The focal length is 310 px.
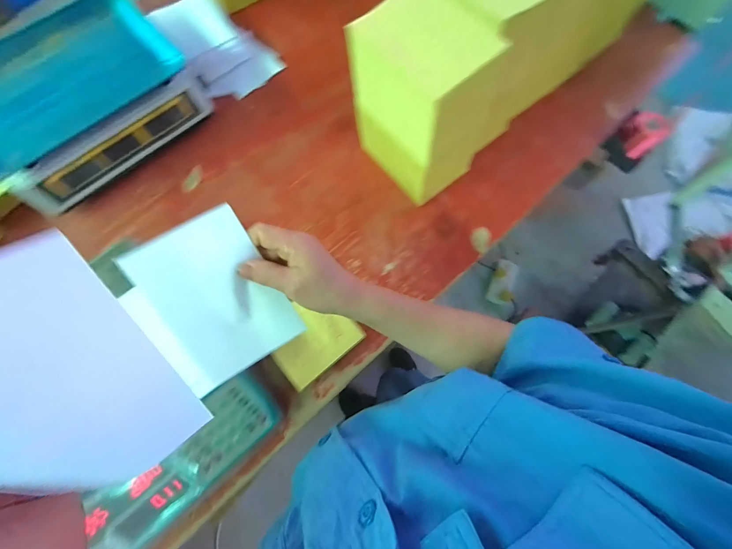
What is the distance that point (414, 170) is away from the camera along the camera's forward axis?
0.470 m

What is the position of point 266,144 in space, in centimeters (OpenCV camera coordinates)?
(-18.4, -24.0, 57.0)

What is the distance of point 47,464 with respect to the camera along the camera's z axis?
0.178 meters

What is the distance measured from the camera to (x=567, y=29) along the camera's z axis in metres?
0.486

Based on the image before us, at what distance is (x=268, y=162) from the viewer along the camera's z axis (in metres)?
0.561

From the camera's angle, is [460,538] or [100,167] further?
[100,167]

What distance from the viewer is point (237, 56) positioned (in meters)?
0.577

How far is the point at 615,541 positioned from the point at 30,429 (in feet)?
1.026

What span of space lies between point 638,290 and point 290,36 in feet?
4.870

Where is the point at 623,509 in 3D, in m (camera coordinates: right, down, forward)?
(0.131, 0.120, 0.157)

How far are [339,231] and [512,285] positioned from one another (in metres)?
1.093

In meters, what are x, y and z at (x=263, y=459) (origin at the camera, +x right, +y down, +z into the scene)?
(-0.146, 0.262, 0.438)

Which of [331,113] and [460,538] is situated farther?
[331,113]

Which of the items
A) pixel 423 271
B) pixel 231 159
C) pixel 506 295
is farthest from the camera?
pixel 506 295

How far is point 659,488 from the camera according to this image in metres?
0.159

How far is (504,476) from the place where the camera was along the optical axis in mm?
197

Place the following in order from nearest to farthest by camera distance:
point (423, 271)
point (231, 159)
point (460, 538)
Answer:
point (460, 538), point (423, 271), point (231, 159)

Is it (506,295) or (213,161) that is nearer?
(213,161)

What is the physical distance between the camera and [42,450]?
177mm

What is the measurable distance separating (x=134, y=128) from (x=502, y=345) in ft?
2.113

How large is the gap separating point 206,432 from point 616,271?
5.039 ft

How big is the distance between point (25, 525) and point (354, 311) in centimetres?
25.5

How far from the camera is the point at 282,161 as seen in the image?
56.3 cm
